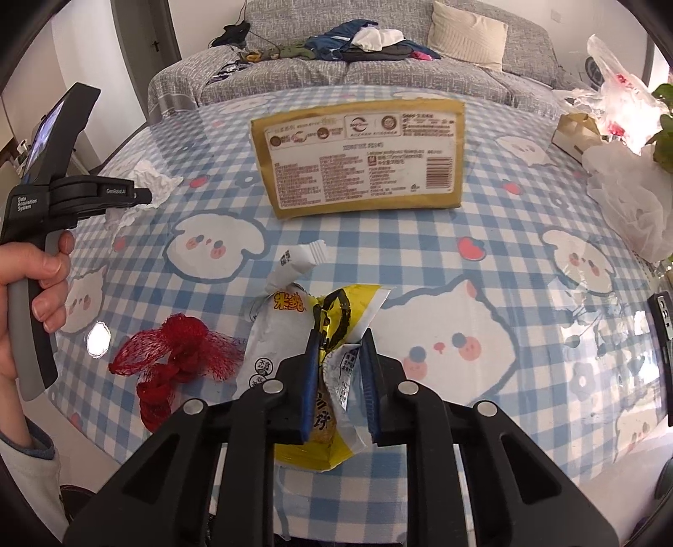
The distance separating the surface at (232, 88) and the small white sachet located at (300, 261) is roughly 108.9 centimeters.
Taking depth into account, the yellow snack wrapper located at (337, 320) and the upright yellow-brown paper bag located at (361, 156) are 11.7 centimeters apart.
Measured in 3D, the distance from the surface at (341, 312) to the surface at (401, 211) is 12.2 centimeters.
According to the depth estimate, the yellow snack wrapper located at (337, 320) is 11.1 centimeters from the camera.
